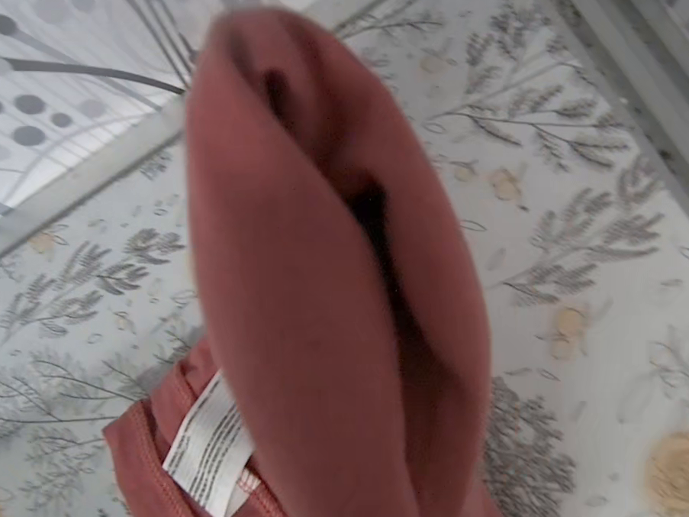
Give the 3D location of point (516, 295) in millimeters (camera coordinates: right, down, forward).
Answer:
(74, 15, 212)

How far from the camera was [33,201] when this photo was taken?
1.071 feet

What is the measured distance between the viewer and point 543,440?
199 mm

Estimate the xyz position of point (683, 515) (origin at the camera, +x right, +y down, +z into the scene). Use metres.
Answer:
(0.127, 0.090, 0.179)

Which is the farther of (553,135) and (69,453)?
(69,453)

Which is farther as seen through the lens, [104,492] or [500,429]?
[104,492]

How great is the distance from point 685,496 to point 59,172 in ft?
1.15

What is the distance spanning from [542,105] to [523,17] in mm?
43

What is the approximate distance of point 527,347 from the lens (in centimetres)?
20.7

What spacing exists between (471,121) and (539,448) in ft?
0.45

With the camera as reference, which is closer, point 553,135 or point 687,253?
point 687,253

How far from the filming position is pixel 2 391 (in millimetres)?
283

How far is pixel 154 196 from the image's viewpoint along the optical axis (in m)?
0.28

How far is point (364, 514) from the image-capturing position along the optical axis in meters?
0.07

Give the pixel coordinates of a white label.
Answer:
[207, 444]

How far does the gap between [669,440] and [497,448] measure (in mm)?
65

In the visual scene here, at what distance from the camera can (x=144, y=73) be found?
289 millimetres

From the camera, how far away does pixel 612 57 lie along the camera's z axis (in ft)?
0.78
